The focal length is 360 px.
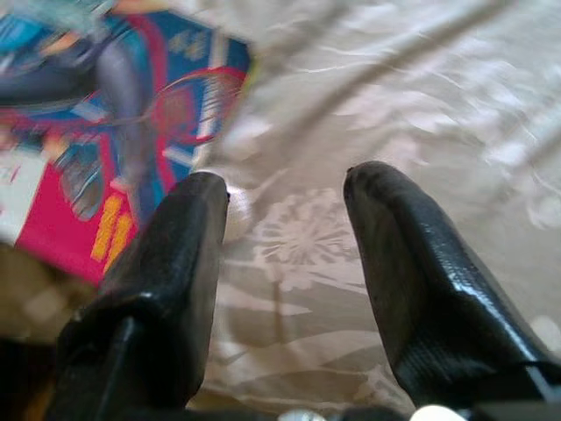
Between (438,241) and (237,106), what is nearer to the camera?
(438,241)

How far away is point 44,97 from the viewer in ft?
0.550

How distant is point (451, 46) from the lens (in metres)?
0.232

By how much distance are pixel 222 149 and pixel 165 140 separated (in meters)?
0.028

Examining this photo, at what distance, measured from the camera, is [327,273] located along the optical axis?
188 mm

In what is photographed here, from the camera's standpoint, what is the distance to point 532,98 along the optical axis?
23.2 centimetres

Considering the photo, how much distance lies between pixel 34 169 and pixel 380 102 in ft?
0.615

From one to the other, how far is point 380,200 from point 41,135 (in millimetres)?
162

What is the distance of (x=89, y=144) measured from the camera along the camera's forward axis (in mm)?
166

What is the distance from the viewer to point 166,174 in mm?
168

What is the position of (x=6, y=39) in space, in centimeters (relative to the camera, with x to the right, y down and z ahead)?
(-13.3, -8.1, 17.1)

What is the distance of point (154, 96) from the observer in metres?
0.174

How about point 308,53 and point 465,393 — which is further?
point 308,53

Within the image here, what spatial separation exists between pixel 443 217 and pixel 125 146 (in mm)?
149

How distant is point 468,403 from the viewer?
0.212 feet

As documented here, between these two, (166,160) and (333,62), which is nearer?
(166,160)

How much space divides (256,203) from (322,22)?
124mm

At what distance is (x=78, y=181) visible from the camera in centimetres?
16.2

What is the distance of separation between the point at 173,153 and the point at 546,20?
0.274 meters

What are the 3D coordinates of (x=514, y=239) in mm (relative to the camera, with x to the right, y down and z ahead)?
(138, 20, 207)

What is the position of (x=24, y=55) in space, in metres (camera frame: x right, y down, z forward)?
(-0.124, -0.073, 0.171)

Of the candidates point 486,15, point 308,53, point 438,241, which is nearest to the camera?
point 438,241

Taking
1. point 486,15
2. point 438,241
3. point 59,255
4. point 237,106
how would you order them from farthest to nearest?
1. point 486,15
2. point 237,106
3. point 59,255
4. point 438,241
